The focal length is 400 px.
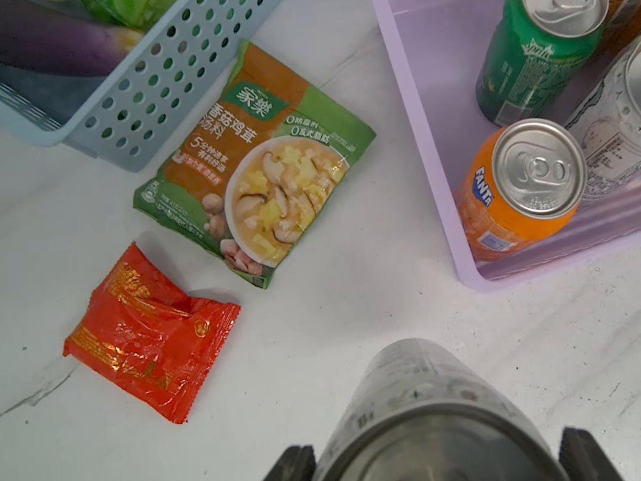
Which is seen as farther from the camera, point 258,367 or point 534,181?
point 258,367

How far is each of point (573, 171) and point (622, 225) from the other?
144 millimetres

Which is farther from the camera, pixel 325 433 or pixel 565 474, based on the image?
pixel 325 433

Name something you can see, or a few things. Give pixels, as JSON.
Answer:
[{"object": "slim silver can", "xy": [414, 398]}]

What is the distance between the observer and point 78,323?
341 millimetres

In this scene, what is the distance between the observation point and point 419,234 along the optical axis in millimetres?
314

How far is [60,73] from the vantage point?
0.340 meters

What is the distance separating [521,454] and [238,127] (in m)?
0.308

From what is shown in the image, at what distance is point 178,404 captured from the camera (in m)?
0.314

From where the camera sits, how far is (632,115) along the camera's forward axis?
17.1cm

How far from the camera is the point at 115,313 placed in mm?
310

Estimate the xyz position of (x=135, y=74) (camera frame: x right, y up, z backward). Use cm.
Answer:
(-11.3, 10.0, -29.1)

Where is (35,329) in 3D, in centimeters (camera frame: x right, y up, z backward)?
(-19.6, -5.9, -34.5)

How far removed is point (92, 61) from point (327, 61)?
0.164 meters

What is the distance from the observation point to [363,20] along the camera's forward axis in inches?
13.81

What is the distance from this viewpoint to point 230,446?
0.312 m

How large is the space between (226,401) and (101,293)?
0.109m
